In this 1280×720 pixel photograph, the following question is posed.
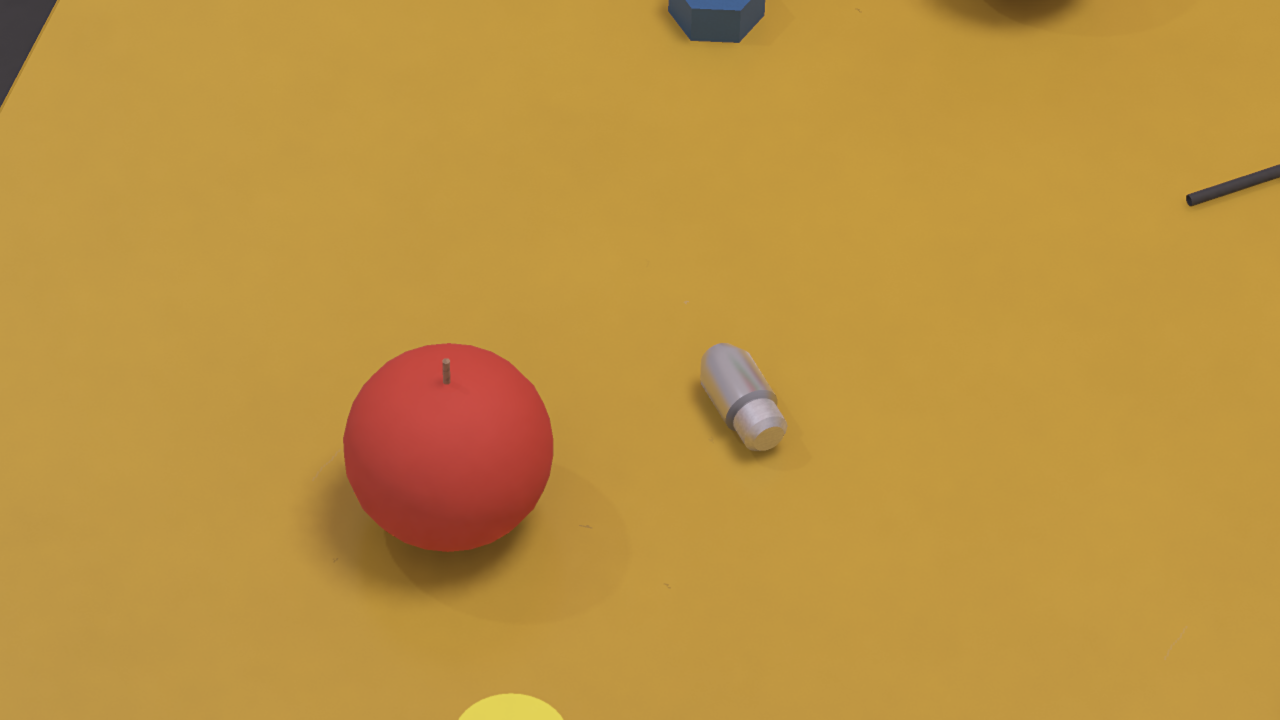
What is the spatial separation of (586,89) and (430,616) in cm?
26.0

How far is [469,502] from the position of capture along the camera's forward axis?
53.72 inches

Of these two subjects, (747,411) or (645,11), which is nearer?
(747,411)

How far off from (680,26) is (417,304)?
0.175 meters

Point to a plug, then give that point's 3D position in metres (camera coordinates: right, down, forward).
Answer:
(742, 396), at (0.035, 0.013, 1.430)

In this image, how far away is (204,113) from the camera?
1.548 meters

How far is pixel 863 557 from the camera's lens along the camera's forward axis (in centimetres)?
140.6

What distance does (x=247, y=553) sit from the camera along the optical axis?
1.403 meters

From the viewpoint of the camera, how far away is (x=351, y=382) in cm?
145.7

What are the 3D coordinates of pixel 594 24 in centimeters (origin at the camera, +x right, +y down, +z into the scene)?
(-1.7, -12.8, 158.4)

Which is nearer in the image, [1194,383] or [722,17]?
[1194,383]

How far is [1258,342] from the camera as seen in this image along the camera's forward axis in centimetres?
147.7

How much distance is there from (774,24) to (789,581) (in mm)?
276

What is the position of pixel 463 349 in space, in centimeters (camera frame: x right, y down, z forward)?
(-5.9, -0.4, 138.6)

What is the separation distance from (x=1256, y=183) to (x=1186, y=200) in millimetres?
28

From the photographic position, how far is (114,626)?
4.530 ft

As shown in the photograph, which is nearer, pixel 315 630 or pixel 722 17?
pixel 315 630

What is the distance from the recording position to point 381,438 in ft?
4.482
